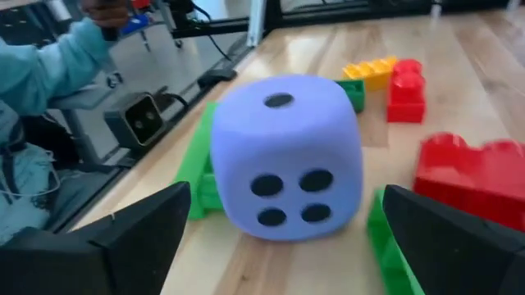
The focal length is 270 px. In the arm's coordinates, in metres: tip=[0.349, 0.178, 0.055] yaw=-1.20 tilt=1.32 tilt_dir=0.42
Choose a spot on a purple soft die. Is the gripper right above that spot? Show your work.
Purple soft die: at (282, 156)
Spot straight below the gripper: (304, 280)
Gap right in the picture ~ -0.001 m
Gap up in the picture ~ 0.024 m
Picture right, in the arm's axes = (cos(yaw), sin(yaw)) = (cos(-1.20), sin(-1.20)) = (0.362, -0.932)
Picture up, in the arm's axes = (-sin(yaw), cos(yaw)) = (0.932, 0.362)
Move = gap right * picture right + gap up * picture up = -0.001 * (0.362, -0.932) + 0.024 * (0.932, 0.362) = (0.022, 0.010) m
Target = tip + move = (0.349, 0.178) + (0.022, 0.010) = (0.371, 0.188) m
Length of the move = sqrt(0.022**2 + 0.010**2) = 0.024 m
Lined up (within 0.02 m)? 0.024 >= 0.02, so no
